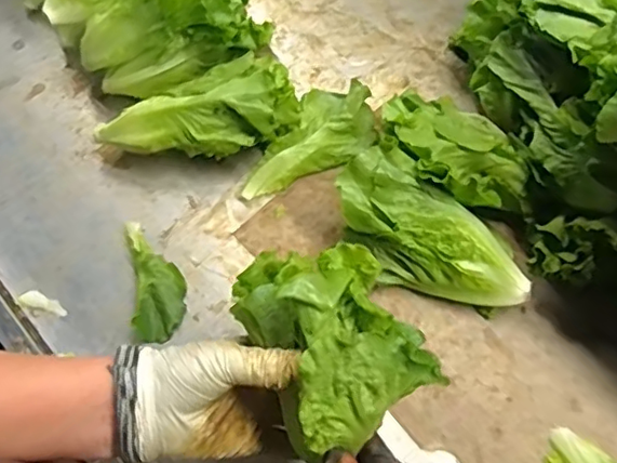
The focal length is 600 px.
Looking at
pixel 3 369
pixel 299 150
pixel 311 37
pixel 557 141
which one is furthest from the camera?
pixel 311 37

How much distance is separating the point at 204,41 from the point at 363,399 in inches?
13.63

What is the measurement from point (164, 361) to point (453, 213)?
24.5 centimetres

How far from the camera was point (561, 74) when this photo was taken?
0.47 metres

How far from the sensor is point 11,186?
521 mm

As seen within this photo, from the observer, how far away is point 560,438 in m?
0.47

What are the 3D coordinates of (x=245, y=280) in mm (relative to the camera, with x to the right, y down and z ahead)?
(-42, 32, 402)

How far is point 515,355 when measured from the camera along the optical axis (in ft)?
1.62

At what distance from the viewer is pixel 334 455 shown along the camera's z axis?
35.5cm

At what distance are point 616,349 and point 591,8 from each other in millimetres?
260

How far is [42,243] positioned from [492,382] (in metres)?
0.39

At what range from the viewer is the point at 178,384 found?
0.36 m

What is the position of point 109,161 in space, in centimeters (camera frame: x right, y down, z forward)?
(-18.0, -6.3, 53.6)

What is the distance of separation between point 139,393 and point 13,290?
20.3cm

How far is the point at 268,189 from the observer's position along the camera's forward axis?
524 mm

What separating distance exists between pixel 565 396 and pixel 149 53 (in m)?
0.44

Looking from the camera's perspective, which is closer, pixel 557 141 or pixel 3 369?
pixel 3 369

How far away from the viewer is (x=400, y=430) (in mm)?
472

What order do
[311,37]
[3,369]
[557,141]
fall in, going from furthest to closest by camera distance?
[311,37] → [557,141] → [3,369]

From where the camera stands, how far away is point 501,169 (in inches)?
19.41

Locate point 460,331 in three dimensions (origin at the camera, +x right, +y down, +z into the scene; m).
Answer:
(0.122, 0.080, 0.498)

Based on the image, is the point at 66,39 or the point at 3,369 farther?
the point at 66,39
